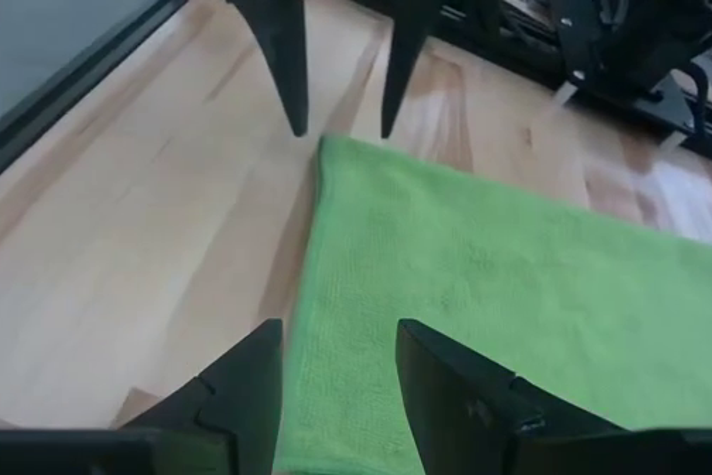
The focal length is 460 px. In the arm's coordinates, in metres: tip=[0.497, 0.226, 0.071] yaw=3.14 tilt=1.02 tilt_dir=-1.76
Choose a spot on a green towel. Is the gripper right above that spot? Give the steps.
Green towel: pixel (598, 303)
Going straight down, the gripper lands at: (258, 435)
Error right in the image ≈ 0.203 m
Error up in the image ≈ 0.088 m
Image right, in the arm's axes = (cos(yaw), sin(yaw)) = (cos(3.14), sin(3.14)) = (-1.000, 0.002)
Image up, in the arm's axes = (-sin(yaw), cos(yaw)) = (-0.002, -1.000)
Move = error right × image right + error up × image up = 0.203 × (-1.000, 0.002) + 0.088 × (-0.002, -1.000) = (-0.203, -0.088) m
Target = tip + move = (0.497, 0.226) + (-0.203, -0.088) = (0.294, 0.138) m
Distance to move = √((-0.203)² + (-0.088)²) = 0.221 m
Lined up (within 0.02 m)? 0.221 ≥ 0.02, so no
